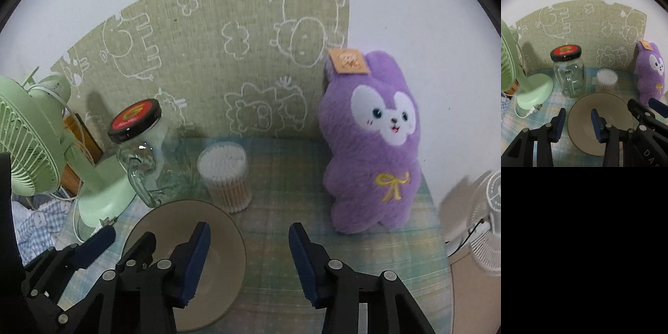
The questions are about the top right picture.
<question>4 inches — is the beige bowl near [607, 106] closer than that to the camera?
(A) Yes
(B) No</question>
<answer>(B)</answer>
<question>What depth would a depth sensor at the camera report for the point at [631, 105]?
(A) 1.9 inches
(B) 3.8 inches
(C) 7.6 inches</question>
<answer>(B)</answer>
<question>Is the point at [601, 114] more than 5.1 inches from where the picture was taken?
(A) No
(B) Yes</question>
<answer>(B)</answer>
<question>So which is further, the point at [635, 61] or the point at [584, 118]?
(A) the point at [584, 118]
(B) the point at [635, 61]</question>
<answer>(B)</answer>
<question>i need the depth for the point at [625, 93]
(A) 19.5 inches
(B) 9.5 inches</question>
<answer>(B)</answer>
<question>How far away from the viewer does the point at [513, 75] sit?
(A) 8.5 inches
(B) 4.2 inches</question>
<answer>(B)</answer>
